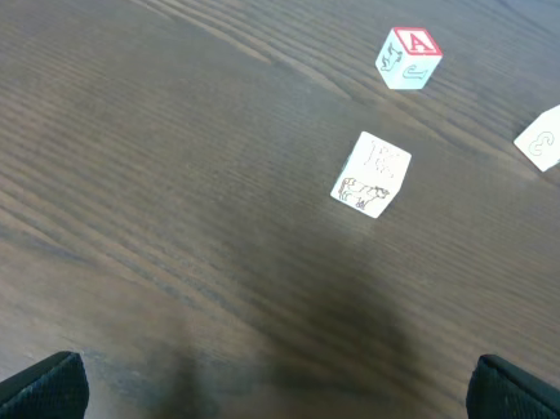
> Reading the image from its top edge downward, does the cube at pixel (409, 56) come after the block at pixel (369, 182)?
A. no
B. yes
A
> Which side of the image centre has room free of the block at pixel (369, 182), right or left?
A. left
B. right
A
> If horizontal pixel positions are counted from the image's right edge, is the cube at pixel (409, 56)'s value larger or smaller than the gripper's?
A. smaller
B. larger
A
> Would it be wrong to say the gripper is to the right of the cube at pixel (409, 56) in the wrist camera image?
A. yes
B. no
A
